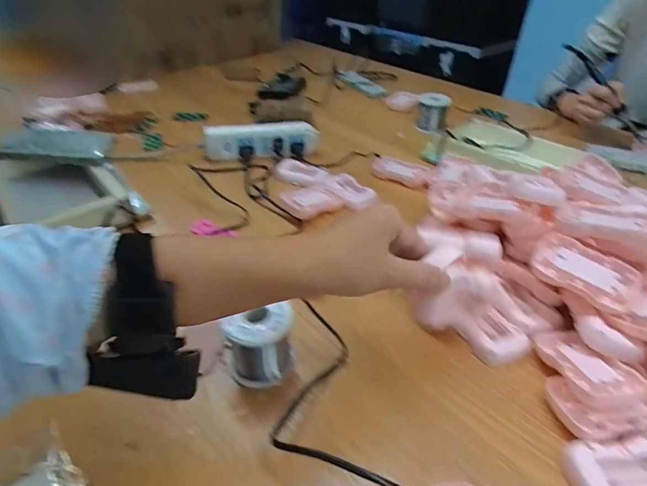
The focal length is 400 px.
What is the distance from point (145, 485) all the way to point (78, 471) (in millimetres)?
55

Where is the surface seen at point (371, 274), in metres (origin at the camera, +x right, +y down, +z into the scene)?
(0.031, 0.021, 0.264)

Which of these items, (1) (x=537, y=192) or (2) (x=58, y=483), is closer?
(2) (x=58, y=483)

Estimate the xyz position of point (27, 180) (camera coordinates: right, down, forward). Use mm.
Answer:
(-463, -97, 629)

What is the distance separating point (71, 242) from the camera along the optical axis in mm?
223

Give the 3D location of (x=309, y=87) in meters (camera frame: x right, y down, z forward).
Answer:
(-0.040, -0.446, 1.154)

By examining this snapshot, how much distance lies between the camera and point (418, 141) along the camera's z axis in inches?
32.39

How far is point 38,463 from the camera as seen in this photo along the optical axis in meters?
0.301

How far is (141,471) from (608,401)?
369mm

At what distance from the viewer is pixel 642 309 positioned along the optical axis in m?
0.364

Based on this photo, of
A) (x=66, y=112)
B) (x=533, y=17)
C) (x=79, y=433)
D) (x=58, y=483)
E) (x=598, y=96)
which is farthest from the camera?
(x=533, y=17)

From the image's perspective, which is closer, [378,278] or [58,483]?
[378,278]

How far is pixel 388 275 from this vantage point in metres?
0.268

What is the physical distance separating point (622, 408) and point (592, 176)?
0.972 ft

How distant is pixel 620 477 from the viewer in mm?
295

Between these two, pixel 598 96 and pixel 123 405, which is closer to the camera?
pixel 123 405

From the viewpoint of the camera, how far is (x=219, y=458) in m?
0.316

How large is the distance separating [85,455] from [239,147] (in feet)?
1.733

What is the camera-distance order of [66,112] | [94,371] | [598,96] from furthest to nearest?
[66,112] → [598,96] → [94,371]

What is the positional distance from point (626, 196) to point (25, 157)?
83.5cm

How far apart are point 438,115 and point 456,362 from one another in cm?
60.8

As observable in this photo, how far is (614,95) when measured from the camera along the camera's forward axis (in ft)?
2.387

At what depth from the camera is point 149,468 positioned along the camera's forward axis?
1.000ft
